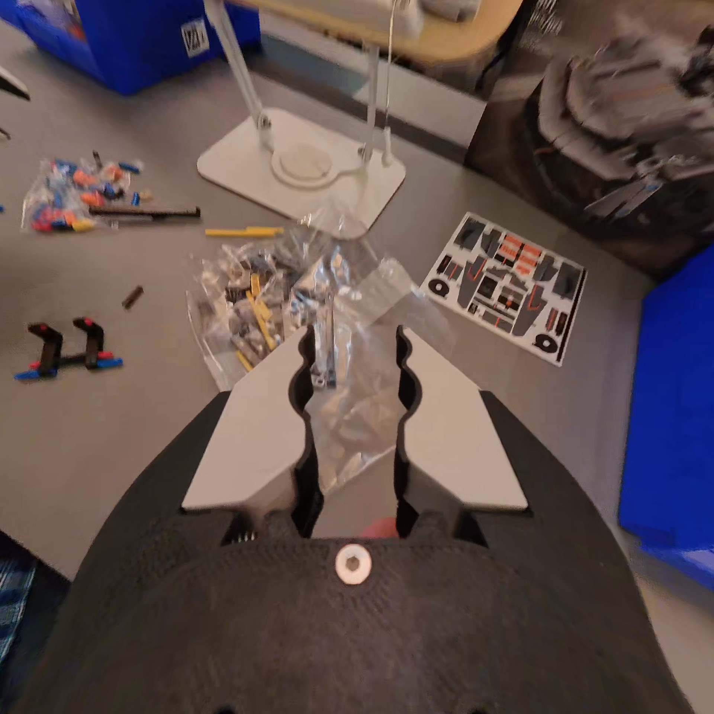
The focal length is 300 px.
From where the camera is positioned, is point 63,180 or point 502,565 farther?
point 63,180

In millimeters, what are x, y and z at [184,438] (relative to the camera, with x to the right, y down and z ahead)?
(-44, 21, 76)

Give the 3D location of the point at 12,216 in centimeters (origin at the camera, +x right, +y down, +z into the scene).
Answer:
(-34.9, -14.2, 30.4)

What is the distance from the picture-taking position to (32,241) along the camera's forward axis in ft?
0.965

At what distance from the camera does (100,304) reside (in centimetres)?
27.5

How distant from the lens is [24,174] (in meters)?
0.327

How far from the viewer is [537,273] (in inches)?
13.72

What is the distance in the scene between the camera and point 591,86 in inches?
11.54

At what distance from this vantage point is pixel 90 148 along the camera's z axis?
1.166 ft

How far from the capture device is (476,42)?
0.212 meters

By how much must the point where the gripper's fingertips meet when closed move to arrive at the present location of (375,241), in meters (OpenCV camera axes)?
(0.020, -0.118, 0.190)

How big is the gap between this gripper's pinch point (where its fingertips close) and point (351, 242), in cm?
21.6

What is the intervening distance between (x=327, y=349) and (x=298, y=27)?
2.108 feet

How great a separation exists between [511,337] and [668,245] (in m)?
0.215

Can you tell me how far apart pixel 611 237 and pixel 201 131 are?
534 millimetres

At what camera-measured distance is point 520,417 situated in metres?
0.272

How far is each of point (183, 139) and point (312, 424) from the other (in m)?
0.401

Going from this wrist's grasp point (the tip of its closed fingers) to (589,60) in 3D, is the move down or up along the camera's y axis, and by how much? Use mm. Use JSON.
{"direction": "up", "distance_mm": 265}

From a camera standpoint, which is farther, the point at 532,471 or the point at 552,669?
the point at 532,471

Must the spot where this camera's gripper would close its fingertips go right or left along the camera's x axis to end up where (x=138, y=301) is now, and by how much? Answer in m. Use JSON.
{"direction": "left", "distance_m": 0.205}

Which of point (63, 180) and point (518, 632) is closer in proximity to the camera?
point (518, 632)

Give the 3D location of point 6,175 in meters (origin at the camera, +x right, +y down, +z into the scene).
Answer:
(-0.380, -0.197, 0.324)

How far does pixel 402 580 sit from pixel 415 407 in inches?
1.90

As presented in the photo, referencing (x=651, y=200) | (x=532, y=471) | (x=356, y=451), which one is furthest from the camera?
(x=651, y=200)

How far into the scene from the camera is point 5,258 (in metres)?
0.283

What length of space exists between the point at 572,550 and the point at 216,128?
53.2cm

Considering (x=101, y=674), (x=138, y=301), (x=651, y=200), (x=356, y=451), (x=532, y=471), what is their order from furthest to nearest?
(x=651, y=200), (x=138, y=301), (x=356, y=451), (x=532, y=471), (x=101, y=674)
